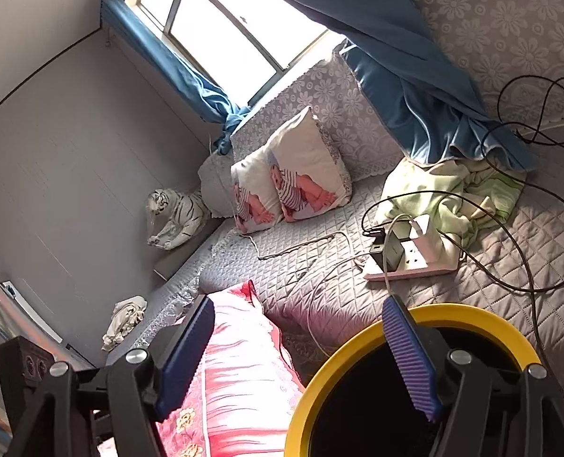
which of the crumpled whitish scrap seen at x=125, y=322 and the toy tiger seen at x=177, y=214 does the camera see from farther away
The toy tiger is farther.

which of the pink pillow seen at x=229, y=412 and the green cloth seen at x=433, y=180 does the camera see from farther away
The green cloth is farther.

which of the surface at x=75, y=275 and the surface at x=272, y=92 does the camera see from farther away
The surface at x=75, y=275 is farther.

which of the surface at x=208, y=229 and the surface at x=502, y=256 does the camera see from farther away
The surface at x=208, y=229 is farther.

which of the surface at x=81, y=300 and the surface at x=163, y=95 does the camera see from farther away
The surface at x=163, y=95 is farther.

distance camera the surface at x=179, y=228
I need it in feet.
The surface at x=179, y=228 sits about 7.6 feet away.

